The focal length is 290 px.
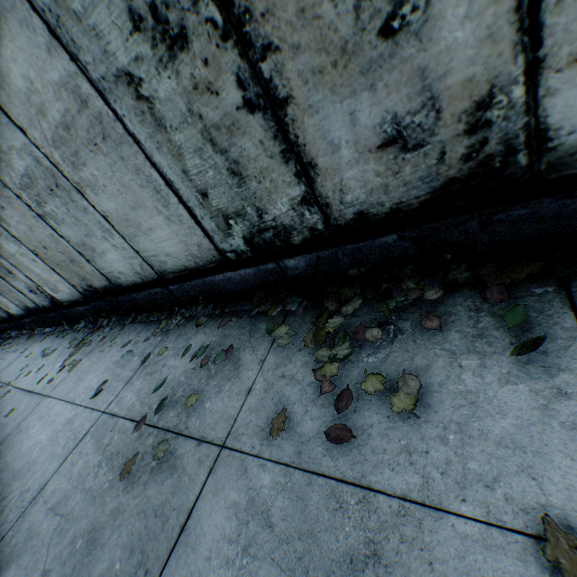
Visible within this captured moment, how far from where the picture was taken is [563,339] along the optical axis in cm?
141

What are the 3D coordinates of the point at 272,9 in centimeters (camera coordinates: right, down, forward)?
(-8, -142, 147)

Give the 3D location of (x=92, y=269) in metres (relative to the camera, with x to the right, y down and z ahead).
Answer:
(-2.88, -0.28, 4.24)

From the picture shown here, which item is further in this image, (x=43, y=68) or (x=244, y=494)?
(x=43, y=68)

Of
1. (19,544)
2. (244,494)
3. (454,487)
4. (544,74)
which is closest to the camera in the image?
(454,487)

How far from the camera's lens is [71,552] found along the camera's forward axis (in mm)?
1903

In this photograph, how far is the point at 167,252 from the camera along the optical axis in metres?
3.27

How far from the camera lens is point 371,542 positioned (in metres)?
1.20

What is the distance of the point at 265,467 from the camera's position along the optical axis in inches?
66.0

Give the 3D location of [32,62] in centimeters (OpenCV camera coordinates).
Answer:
(-195, -172, 219)

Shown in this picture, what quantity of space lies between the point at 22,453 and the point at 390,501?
4.05 metres

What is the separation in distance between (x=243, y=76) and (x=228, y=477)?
95.2 inches

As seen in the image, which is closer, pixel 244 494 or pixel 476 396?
pixel 476 396

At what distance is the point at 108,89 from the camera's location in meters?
2.12

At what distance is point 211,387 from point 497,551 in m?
2.00

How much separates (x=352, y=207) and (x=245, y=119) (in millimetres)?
927

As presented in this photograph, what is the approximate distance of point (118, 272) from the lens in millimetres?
4023

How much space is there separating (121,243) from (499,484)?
3.93m

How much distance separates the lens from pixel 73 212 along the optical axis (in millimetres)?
3391

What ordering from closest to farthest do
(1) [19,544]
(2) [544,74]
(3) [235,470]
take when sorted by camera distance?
(2) [544,74] < (3) [235,470] < (1) [19,544]

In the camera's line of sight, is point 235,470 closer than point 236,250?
Yes

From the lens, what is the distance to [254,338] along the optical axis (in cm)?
267

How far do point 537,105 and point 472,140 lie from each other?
0.89 ft
